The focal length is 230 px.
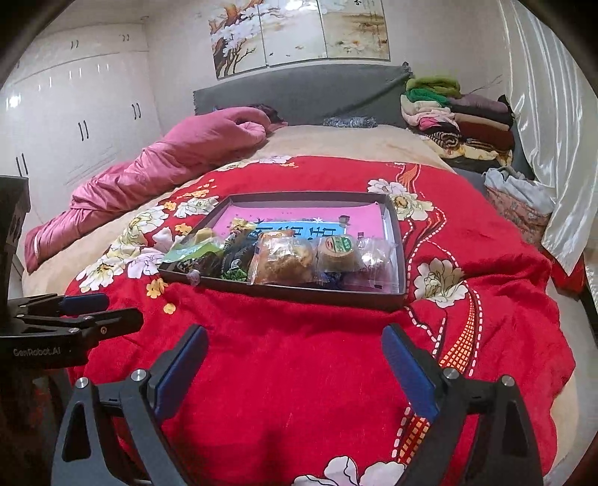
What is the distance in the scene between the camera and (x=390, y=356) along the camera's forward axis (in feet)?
0.326

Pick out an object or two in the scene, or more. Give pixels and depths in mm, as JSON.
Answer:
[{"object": "red flowered blanket", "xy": [299, 355], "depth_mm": 196}, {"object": "shallow dark tray", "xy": [396, 232], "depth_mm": 276}, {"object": "round cake", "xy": [338, 252], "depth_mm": 216}]

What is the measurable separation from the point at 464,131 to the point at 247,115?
1.481 meters

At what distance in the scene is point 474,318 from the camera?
17.7 cm

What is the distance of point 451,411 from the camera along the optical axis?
1.92 inches

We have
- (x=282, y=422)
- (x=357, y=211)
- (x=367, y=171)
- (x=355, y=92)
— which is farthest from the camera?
(x=355, y=92)

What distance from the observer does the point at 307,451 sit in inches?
4.98

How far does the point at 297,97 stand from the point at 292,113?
16.9cm

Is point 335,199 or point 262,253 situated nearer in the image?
point 262,253

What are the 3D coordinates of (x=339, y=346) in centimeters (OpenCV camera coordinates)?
(3.9, 7.7, 19.6)

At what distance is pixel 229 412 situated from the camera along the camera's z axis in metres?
0.157

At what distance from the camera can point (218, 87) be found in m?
1.790

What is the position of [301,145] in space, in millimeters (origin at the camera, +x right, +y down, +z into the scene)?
(21, -510, 923)

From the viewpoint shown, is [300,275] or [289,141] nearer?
[300,275]

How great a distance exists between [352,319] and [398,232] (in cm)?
13.4

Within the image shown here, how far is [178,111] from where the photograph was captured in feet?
6.817

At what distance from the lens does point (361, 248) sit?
22.7 centimetres
